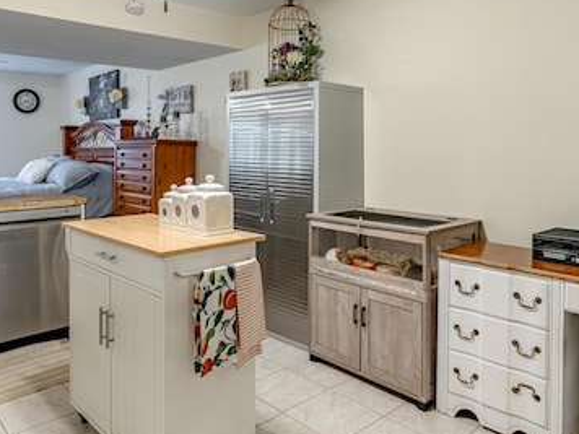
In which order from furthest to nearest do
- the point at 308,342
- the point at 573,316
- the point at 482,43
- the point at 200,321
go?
1. the point at 308,342
2. the point at 482,43
3. the point at 573,316
4. the point at 200,321

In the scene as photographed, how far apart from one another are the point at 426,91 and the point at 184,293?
1997mm

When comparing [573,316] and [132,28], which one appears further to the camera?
[132,28]

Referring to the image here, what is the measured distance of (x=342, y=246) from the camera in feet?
11.0

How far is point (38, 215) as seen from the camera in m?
3.24

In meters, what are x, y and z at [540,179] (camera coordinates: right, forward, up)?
(1.32, 2.57, 0.20)

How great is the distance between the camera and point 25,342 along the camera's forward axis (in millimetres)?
3333

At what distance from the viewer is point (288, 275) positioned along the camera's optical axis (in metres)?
3.42

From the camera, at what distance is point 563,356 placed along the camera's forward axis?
2164 millimetres

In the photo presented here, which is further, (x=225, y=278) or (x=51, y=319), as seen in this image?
(x=51, y=319)

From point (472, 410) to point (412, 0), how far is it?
234cm

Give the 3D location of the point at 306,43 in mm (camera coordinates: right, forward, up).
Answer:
(125, 3466, 1282)

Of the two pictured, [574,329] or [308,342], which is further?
[308,342]

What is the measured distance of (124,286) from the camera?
195cm

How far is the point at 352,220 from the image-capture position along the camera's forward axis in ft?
9.46

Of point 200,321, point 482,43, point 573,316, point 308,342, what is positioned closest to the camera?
point 200,321

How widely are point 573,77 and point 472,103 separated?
1.72ft

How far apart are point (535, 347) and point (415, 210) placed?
112cm

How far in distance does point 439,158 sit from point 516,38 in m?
0.79

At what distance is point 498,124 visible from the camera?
8.81ft

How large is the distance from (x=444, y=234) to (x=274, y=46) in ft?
6.93

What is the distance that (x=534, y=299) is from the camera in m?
2.20

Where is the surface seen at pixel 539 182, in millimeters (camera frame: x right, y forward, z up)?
(1313, 2579, 188)
